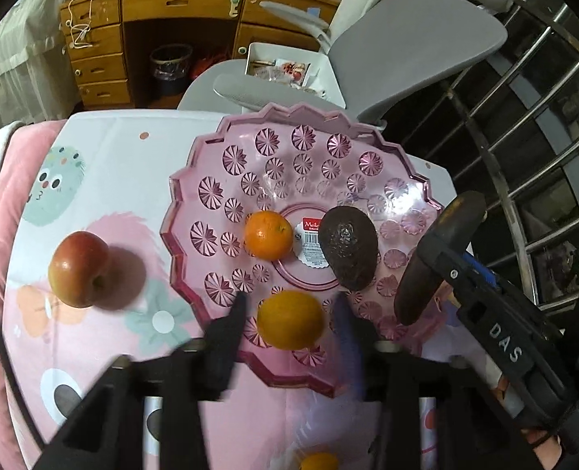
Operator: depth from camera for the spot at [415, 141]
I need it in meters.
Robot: Around 0.678 meters.
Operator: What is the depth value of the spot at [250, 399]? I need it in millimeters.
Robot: Around 191 millimeters.
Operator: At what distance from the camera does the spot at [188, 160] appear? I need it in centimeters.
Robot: Around 19.0 centimeters.
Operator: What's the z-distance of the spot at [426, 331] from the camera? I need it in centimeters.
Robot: Around 18.8 centimeters.
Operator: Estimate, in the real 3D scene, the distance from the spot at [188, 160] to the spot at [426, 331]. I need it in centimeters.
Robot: Around 25.2 centimeters.
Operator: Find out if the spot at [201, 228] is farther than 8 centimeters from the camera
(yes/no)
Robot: Yes.
